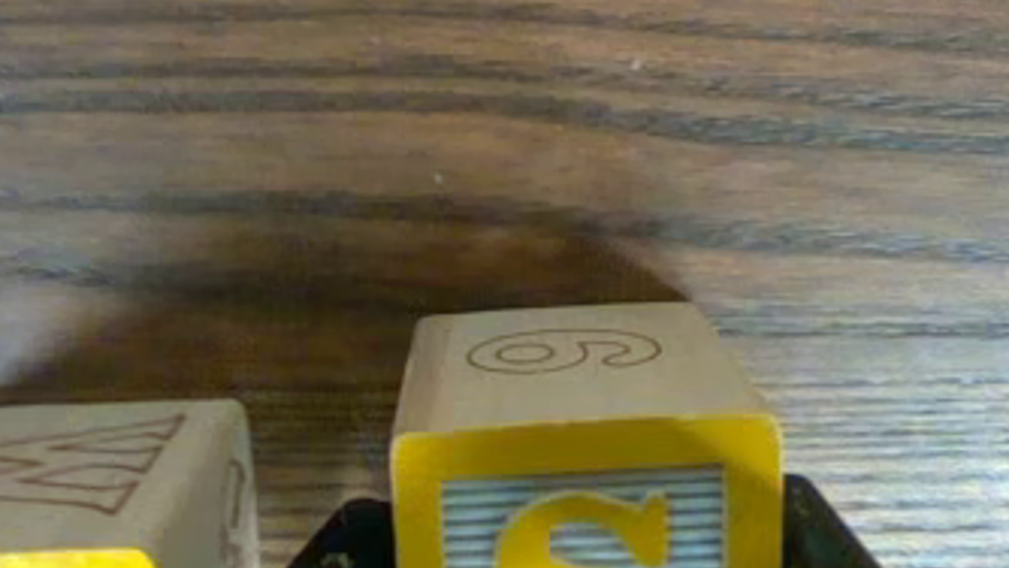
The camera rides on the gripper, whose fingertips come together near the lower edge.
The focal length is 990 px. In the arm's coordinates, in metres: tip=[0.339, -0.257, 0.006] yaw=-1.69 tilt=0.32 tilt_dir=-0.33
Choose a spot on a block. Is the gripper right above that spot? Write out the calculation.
Block: at (587, 469)
Going straight down, the gripper lands at: (541, 551)
Offset right in the image ≈ 0.002 m
Offset up in the image ≈ 0.015 m
Image right, in the arm's axes = (cos(yaw), sin(yaw)) = (cos(-1.69), sin(-1.69)) = (-0.119, -0.993)
Image up, in the arm's axes = (-sin(yaw), cos(yaw)) = (0.993, -0.119)
Move = offset right × image right + offset up × image up = 0.002 × (-0.119, -0.993) + 0.015 × (0.993, -0.119) = (0.015, -0.004) m
Goal = tip + move = (0.339, -0.257) + (0.015, -0.004) = (0.354, -0.261) m
Length of the move = √(0.015² + (-0.004)²) = 0.016 m
Lined up (within 0.02 m)? 0.016 < 0.02, so yes
